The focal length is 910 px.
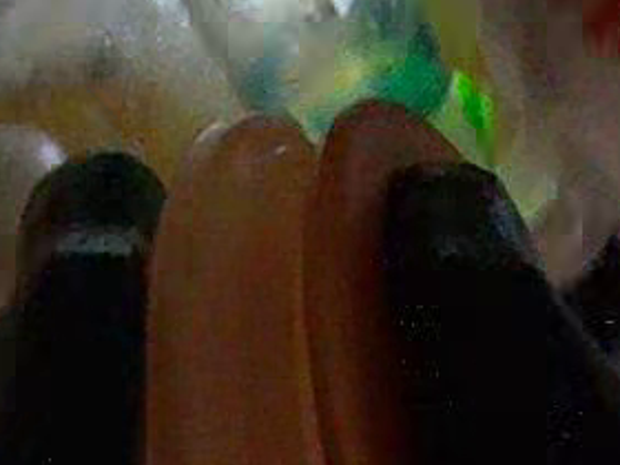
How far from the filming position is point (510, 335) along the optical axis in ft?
0.233

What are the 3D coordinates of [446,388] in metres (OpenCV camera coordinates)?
(0.010, 0.011, 0.069)

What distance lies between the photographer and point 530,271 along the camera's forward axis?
7.9cm

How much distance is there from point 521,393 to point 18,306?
39 mm

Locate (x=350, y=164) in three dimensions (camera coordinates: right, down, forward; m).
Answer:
(0.004, -0.007, 0.092)

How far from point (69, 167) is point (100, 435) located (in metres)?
0.035

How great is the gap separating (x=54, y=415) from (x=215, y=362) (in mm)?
19

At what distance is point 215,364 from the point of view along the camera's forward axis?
7.9 centimetres

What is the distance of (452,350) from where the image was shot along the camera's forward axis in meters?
0.071

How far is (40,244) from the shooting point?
0.256ft

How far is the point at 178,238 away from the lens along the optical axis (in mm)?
87

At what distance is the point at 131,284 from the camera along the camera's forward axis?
75 millimetres

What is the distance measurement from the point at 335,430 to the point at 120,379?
1.8 cm

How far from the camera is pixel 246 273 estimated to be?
0.083 meters

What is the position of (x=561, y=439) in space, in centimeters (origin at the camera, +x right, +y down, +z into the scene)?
(1.7, 1.4, 6.4)

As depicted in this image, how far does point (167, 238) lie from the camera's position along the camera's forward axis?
8.7cm
